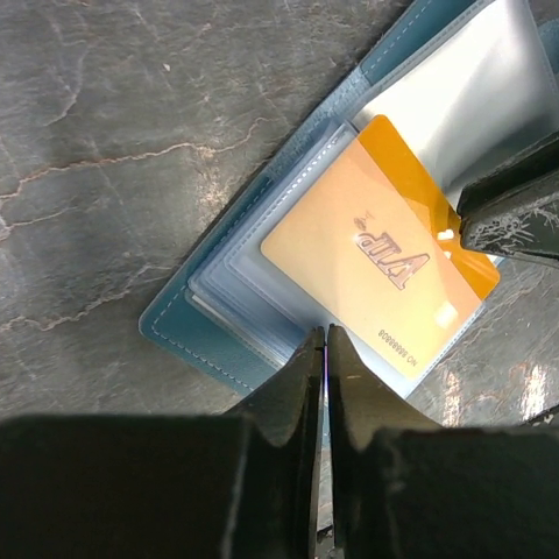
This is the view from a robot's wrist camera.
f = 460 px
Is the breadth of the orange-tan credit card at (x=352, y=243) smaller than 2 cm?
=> Nope
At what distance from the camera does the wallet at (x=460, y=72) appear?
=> It's roughly 14.1 cm from the lens.
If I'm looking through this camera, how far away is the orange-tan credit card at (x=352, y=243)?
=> 14.2 cm from the camera.
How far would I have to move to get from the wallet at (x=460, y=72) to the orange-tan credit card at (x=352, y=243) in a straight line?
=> 6.3 cm
